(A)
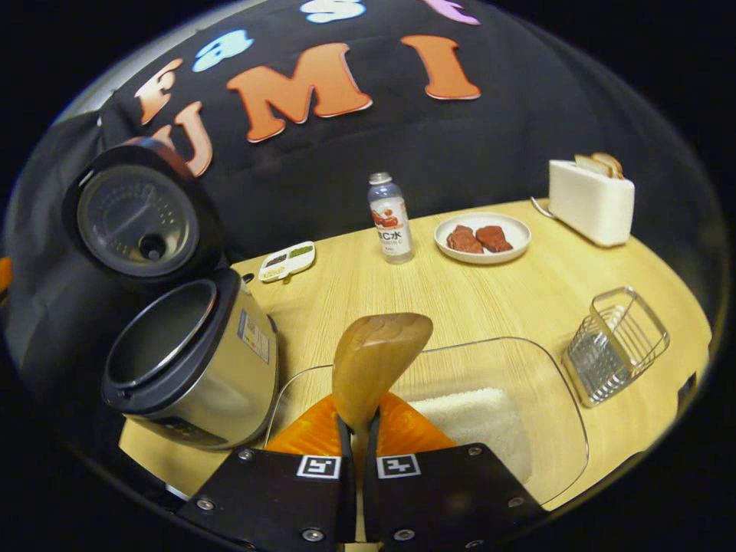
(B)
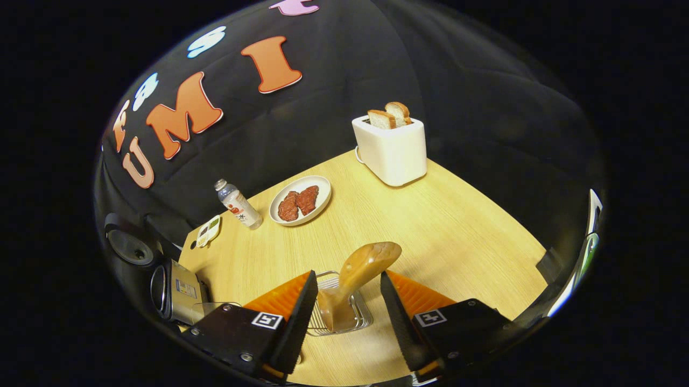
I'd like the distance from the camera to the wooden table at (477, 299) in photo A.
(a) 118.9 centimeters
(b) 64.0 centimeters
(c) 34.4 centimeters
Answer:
(c)
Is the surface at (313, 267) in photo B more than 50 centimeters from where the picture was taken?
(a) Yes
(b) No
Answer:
(b)
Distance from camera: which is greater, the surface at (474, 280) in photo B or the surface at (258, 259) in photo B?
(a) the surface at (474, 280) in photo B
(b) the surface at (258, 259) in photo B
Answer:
(b)
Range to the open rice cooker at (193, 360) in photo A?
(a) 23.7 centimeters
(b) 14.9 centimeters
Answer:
(b)
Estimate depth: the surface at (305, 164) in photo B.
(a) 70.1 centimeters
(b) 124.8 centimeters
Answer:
(a)
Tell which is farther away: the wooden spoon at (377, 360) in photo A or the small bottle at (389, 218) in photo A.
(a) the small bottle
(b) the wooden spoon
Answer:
(a)
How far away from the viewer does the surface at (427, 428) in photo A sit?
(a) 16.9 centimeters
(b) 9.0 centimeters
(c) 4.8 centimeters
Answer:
(b)
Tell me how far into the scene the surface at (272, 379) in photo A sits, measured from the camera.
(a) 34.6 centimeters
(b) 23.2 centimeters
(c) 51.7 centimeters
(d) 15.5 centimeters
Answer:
(b)
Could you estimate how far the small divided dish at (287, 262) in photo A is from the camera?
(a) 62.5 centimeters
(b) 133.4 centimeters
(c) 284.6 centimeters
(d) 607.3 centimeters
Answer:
(a)
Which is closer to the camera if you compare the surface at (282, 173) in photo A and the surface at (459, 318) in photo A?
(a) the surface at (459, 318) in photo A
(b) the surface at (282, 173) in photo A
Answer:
(a)
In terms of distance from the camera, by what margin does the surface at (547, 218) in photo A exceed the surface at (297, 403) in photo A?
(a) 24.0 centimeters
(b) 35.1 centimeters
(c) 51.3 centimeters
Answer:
(a)
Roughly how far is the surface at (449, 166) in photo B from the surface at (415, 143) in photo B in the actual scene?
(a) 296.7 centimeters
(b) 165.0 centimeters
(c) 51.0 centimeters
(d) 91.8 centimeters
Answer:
(c)
